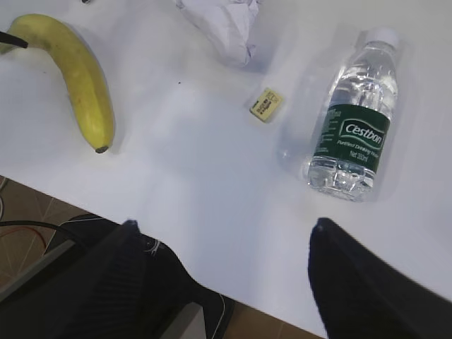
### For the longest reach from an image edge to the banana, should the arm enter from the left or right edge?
right

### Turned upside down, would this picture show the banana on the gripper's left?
no

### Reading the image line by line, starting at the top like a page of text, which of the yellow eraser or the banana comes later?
the yellow eraser

